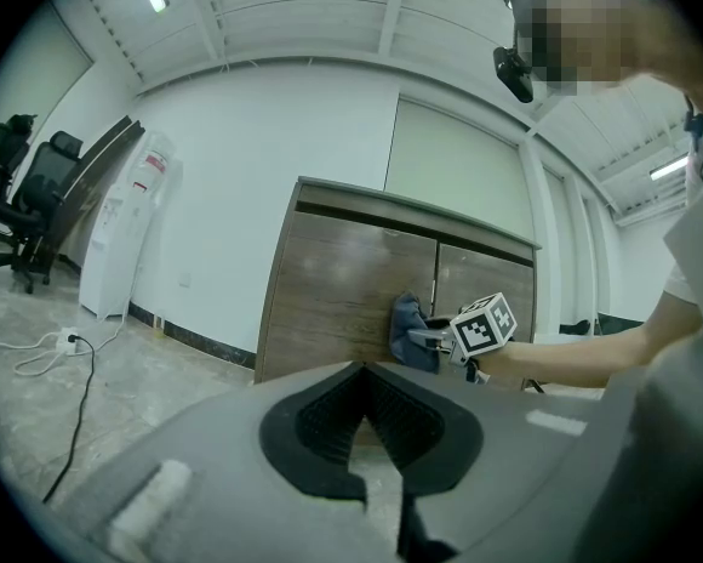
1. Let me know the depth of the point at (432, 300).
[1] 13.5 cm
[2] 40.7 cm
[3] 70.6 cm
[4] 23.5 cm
[2] 40.7 cm
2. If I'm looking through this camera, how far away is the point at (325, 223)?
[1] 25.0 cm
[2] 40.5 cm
[2] 40.5 cm
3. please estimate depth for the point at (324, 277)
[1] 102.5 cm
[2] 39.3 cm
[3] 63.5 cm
[2] 39.3 cm
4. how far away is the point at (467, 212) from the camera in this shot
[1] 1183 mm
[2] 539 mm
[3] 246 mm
[1] 1183 mm
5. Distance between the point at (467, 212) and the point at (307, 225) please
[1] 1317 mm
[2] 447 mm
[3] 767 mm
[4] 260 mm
[1] 1317 mm
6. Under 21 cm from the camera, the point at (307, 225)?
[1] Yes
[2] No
[2] No
